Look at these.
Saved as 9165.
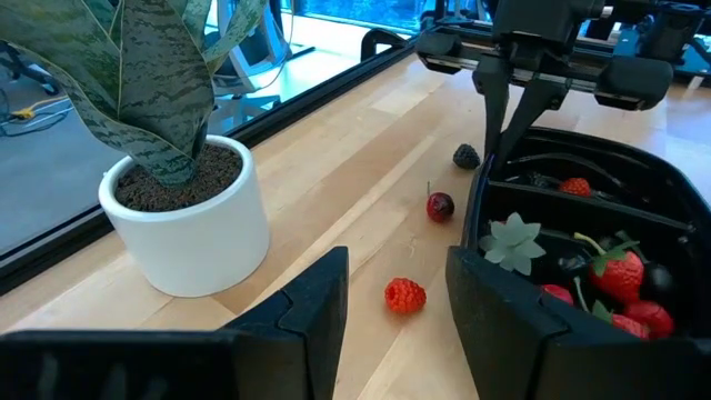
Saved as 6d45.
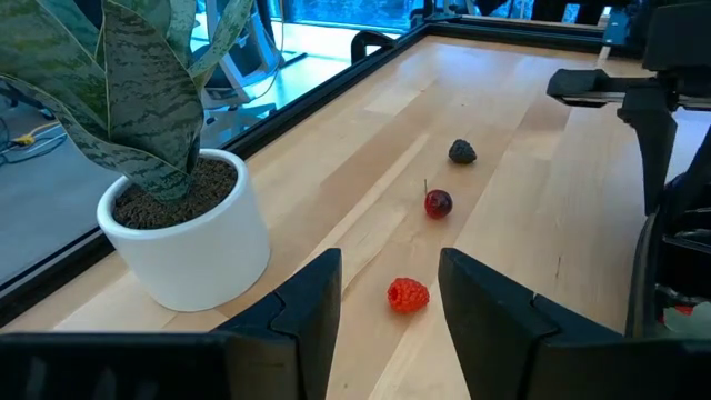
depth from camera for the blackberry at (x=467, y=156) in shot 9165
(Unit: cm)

The distance between the lens and the blackberry at (x=467, y=156) in shot 9165 is 35.5cm.

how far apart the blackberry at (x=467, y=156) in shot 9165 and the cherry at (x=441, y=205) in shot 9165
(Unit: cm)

The actual distance between the blackberry at (x=467, y=156) in shot 9165 and the cherry at (x=441, y=205) in shot 9165 is close to 8.5cm.

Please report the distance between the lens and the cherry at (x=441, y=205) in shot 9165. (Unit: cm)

The camera depth at the cherry at (x=441, y=205) in shot 9165 is 29.7cm.

